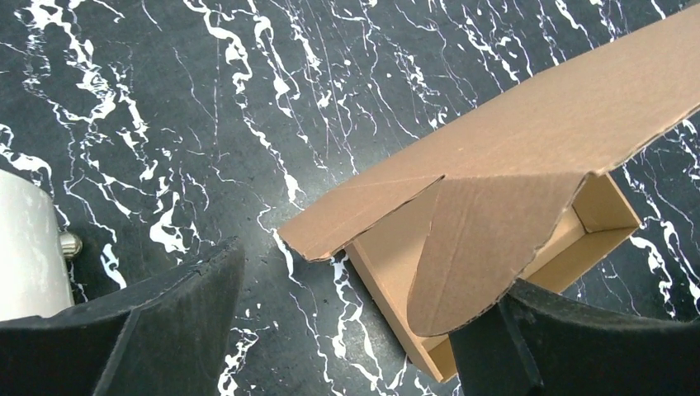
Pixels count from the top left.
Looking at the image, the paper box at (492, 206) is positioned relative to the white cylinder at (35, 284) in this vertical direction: up.
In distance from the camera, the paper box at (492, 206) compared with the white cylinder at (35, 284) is closer.
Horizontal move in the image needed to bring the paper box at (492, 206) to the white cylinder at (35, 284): left.
